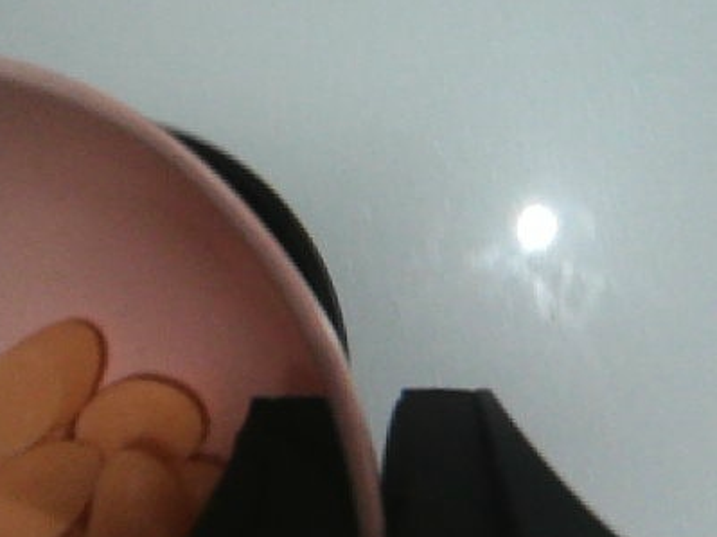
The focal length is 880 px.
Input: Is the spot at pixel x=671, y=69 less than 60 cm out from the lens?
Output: yes
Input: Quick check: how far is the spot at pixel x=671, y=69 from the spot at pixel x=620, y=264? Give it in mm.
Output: 92 mm
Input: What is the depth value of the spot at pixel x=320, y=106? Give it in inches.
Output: 14 in
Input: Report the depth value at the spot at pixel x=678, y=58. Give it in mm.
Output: 362 mm
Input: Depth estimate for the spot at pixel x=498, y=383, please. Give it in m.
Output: 0.31 m
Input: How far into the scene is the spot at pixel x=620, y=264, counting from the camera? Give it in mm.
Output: 327 mm
